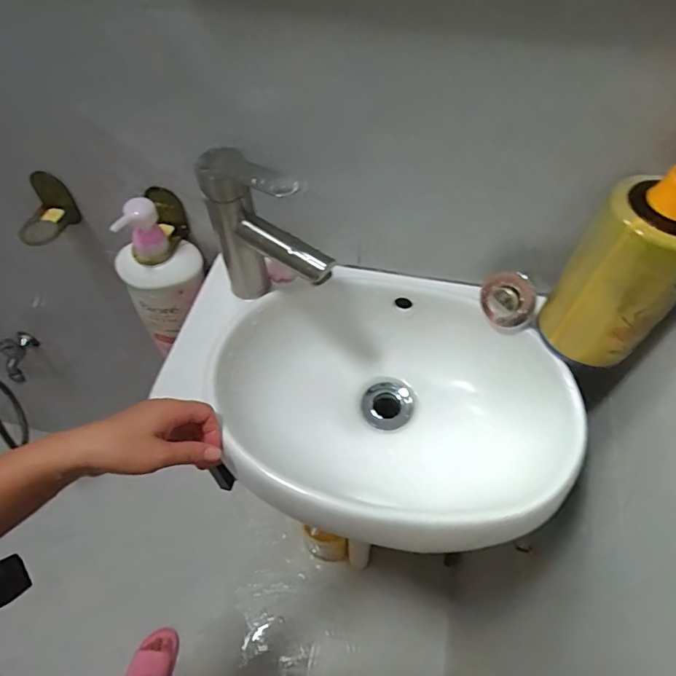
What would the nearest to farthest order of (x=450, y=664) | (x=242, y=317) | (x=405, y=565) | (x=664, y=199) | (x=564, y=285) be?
(x=664, y=199) < (x=564, y=285) < (x=242, y=317) < (x=450, y=664) < (x=405, y=565)

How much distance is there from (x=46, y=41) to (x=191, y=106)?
0.523 feet

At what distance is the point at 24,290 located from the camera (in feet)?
2.651

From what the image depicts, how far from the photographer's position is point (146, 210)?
50.6 centimetres

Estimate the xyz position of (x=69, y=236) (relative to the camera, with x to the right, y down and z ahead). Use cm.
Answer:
(-34.8, -13.2, 62.1)

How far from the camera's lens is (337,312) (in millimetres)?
556

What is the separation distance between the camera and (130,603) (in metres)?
1.196

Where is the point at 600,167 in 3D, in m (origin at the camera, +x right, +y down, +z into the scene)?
(0.241, -0.156, 0.439)

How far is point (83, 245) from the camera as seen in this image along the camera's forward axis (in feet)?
2.078

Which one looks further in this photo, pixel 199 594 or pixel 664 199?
pixel 199 594

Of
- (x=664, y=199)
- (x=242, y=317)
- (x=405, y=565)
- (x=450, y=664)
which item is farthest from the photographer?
(x=405, y=565)

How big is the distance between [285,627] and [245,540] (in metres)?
0.226

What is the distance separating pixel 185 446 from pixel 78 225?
14.75 inches

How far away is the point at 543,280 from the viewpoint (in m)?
0.519

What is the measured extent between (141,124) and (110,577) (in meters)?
1.145

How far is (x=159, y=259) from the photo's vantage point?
1.802ft

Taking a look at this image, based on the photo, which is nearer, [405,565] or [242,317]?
[242,317]

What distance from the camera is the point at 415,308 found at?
55.7 centimetres

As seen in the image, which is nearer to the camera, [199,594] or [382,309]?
[382,309]

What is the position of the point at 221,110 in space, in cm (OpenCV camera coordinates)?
(-11.8, -23.0, 48.4)

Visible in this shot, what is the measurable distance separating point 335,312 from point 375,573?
890 mm

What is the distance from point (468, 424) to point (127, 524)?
109.3cm

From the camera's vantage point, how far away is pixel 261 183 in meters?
0.397
